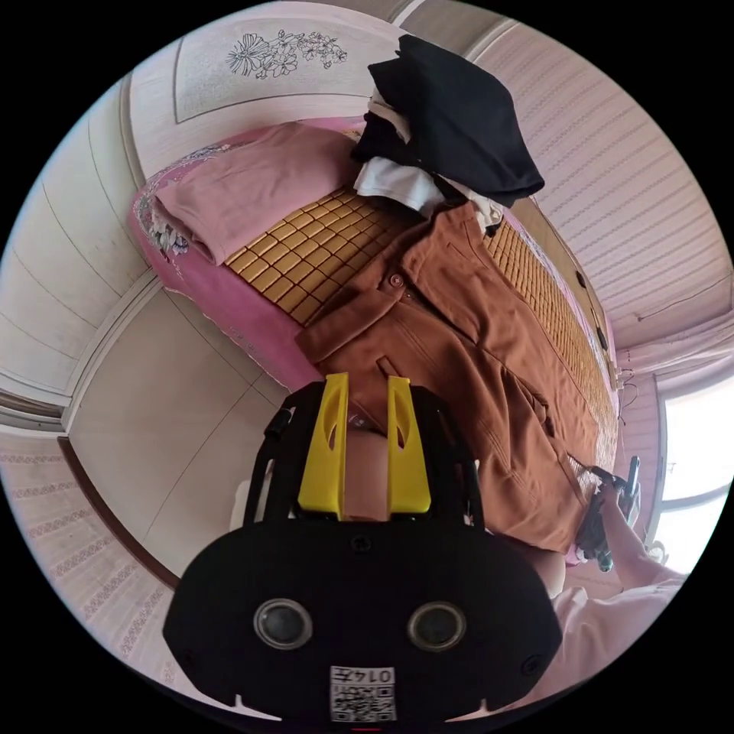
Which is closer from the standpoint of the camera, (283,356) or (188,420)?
(283,356)

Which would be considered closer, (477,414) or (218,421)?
(477,414)

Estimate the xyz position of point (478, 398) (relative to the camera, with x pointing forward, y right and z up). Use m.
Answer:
(0.251, 0.135, -0.030)

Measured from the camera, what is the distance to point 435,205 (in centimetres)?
28.2

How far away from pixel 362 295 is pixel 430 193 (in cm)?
22.2

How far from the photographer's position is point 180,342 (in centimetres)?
55.9

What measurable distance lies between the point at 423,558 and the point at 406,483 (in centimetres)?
2.7

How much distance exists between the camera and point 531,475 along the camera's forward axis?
0.277 meters

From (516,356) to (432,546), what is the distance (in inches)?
15.48

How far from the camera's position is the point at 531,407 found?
0.292 m

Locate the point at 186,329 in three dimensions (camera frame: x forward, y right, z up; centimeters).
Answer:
(57.4, -64.2, 15.6)

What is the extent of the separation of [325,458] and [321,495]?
0.048 ft

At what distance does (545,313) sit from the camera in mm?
498

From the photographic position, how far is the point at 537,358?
1.324 feet

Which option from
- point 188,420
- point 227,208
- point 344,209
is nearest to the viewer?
point 227,208

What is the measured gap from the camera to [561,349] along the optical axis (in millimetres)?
497

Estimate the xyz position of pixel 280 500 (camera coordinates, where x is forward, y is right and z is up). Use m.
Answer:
(0.058, -0.029, -0.040)

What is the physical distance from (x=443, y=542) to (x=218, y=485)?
776mm

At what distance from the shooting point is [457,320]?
0.301 m

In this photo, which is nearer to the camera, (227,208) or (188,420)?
(227,208)

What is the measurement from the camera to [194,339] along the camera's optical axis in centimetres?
58.1

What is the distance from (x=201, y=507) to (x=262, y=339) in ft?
2.267

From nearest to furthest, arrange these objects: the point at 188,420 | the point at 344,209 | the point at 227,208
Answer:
the point at 227,208 → the point at 344,209 → the point at 188,420
